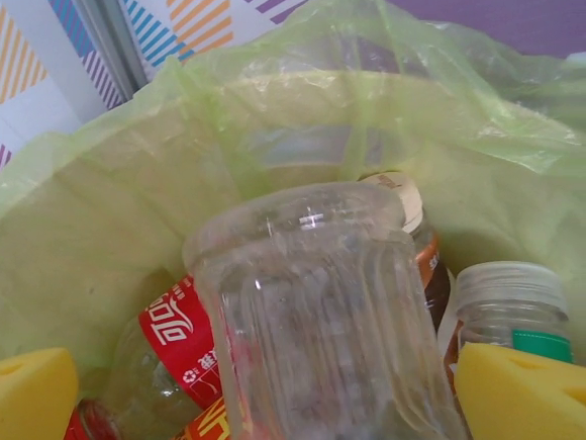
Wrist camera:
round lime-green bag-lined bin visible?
yes

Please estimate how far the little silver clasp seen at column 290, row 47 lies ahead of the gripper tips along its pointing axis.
little silver clasp not found

